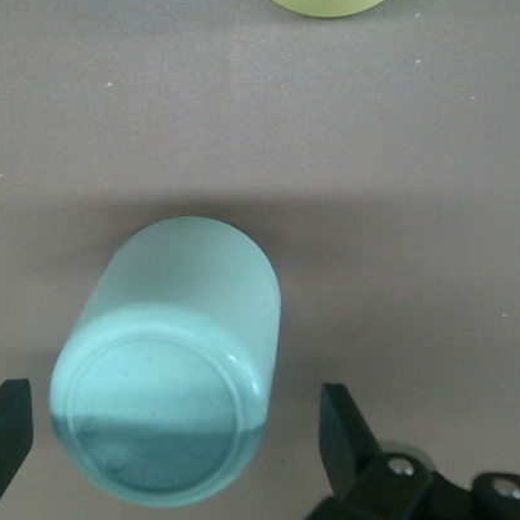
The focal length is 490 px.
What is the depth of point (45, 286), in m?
0.20
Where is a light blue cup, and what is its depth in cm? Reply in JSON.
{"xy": [165, 366], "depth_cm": 11.9}
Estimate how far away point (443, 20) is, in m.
0.18
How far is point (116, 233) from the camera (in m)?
0.20
